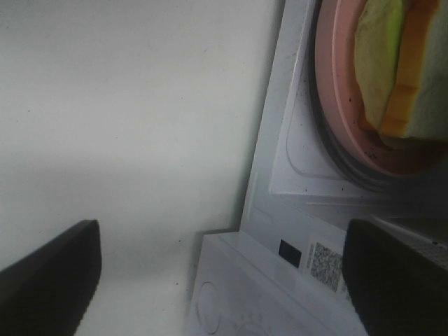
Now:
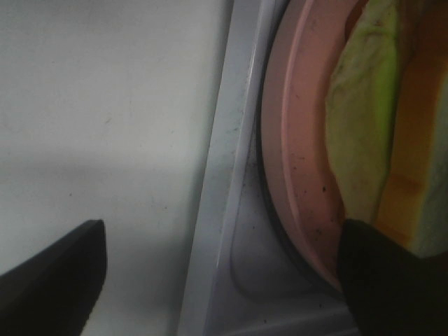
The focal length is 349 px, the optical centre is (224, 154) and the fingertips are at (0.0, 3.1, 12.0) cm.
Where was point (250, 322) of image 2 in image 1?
[297, 189]
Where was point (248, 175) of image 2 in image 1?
[300, 87]
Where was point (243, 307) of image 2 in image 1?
[293, 177]
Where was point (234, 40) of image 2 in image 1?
out of view
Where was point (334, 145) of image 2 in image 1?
[360, 65]
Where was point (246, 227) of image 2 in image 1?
[297, 123]
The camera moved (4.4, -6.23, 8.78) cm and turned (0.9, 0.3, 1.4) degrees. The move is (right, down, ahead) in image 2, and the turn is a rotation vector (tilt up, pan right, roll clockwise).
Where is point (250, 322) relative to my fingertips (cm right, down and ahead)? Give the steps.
Same point in image 1: (297, 189)
Lens distortion: small
Corrected for the turn = (297, 189) rotated by (-0.9, -0.3, -1.4) degrees = (296, 193)
Disparity in y = 193 - 322 = -129 px
Pixels from centre = 193 - 154 = 39 px
Depth = (focal length × move down - pixels from centre × move ahead) / disparity = (349 × (-6.23) - 39 × 8.78) / (-129) = (-2174.27 - 342.42) / (-129) = -2516.69 / (-129) = 19.5 cm
Right of the camera = (x - centre x) × depth / focal length = (250 - 224) × 19.5 / 349 = 1.5 cm
Down from the camera = (y - centre y) × depth / focal length = (322 - 154) × 19.5 / 349 = 9.4 cm
From the fingertips = (right, down, depth) - fingertips = (1.5, 9.4, 19.5) - (0.0, 3.1, 12.0) = (1.5, 6.3, 7.5) cm
Between the fingers? no
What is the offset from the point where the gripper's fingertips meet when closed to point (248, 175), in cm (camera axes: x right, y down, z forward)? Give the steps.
Same point in image 1: (300, 87)
Lens distortion: small
Corrected for the turn = (300, 87) rotated by (-0.9, -0.3, -1.4) degrees = (296, 91)
Disparity in y = 91 - 175 = -84 px
Pixels from centre = 91 - 154 = -63 px
Depth = (focal length × move down - pixels from centre × move ahead) / disparity = (349 × (-6.23) - (-63) × 8.78) / (-84) = (-2174.27 - (-553.14)) / (-84) = -1621.13 / (-84) = 19.3 cm
Right of the camera = (x - centre x) × depth / focal length = (248 - 224) × 19.3 / 349 = 1.3 cm
Down from the camera = (y - centre y) × depth / focal length = (175 - 154) × 19.3 / 349 = 1.2 cm
From the fingertips = (right, down, depth) - fingertips = (1.3, 1.2, 19.3) - (0.0, 3.1, 12.0) = (1.3, -1.9, 7.3) cm
Between the fingers? no
